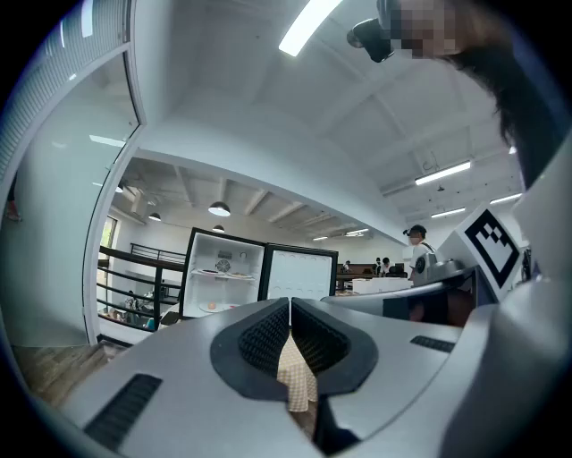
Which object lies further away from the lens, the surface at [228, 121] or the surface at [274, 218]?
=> The surface at [274, 218]
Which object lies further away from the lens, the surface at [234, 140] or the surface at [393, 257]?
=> The surface at [393, 257]
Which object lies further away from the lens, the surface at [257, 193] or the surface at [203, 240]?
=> The surface at [257, 193]
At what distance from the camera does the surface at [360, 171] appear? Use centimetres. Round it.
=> Approximately 308 cm
